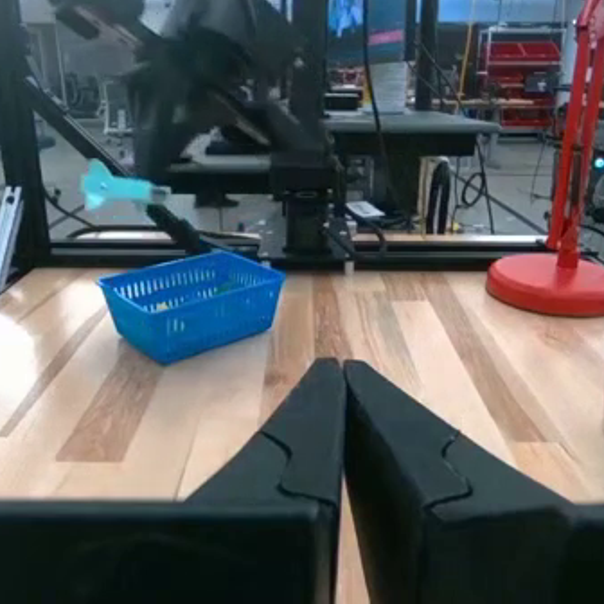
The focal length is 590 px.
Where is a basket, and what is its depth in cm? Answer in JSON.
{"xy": [191, 304], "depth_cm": 50.0}
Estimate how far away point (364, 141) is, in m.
1.159
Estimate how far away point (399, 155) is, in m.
1.203
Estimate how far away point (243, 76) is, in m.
0.421
